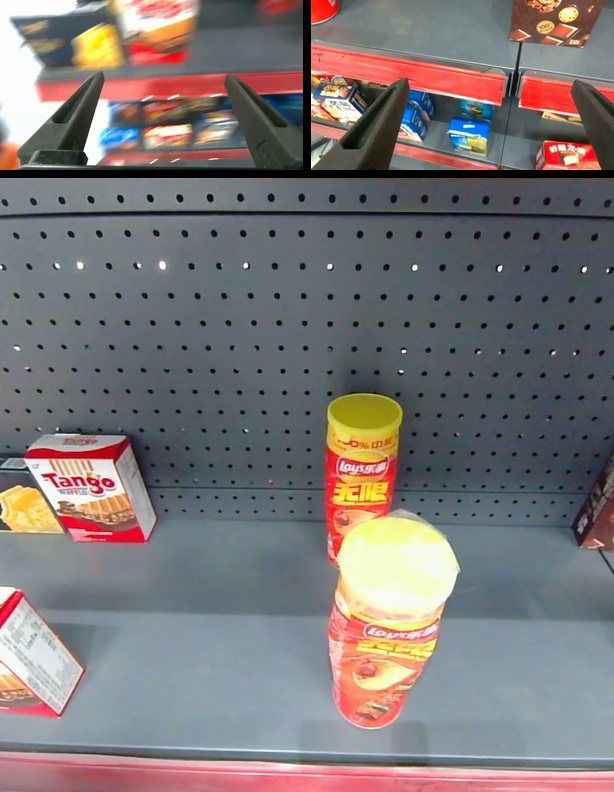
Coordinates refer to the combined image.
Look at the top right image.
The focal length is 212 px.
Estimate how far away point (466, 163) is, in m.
0.61
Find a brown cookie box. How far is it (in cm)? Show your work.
Position in the image: (559, 8)
Opposite edges: (512, 5), (600, 12)
Size in the image = sqrt((600 - 512)**2 + (12 - 5)**2) = 88 px
Real size ~ 9.0 cm
Distance = focal length * real size / size in the image = 212 * 9.0 / 88 = 21.7 cm
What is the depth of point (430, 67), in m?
0.26
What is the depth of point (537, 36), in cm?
25.6
